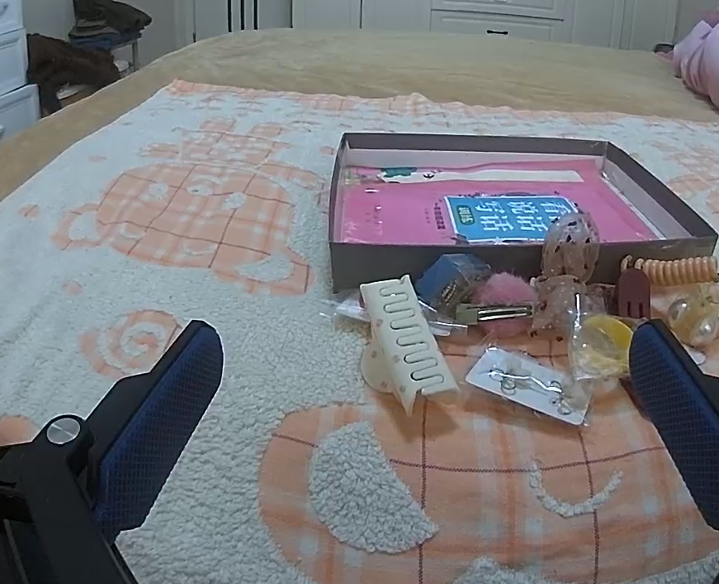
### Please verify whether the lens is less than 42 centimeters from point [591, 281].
Yes.

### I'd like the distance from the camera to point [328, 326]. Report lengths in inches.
11.9 inches.

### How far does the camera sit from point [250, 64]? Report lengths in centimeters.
99.6 centimeters.

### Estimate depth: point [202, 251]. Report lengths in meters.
0.373 meters.

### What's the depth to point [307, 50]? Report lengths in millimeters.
1222 millimeters.

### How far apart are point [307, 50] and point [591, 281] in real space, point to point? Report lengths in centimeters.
114.0 centimeters.

